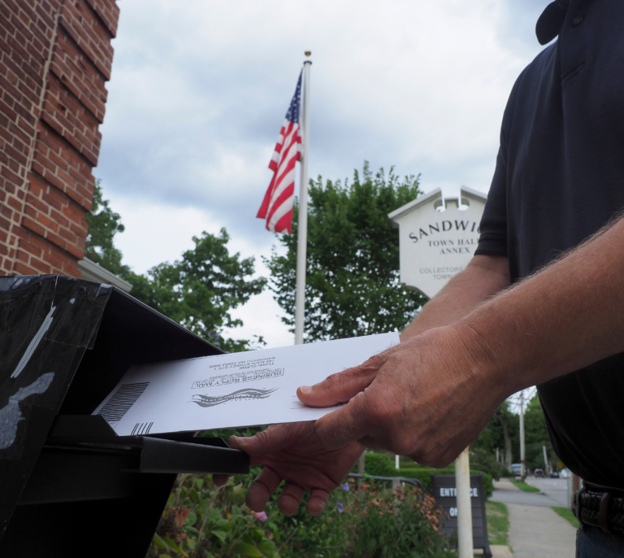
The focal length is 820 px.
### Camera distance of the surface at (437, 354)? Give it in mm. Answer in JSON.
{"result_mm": 509}

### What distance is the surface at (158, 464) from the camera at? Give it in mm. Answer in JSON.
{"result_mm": 475}

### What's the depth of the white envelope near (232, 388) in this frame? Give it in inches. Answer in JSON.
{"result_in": 20.4}

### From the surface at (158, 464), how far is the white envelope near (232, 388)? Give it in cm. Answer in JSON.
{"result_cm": 6.9}

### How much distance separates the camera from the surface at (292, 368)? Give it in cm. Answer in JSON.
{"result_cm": 53.4}

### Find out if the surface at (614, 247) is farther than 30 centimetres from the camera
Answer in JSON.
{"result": true}

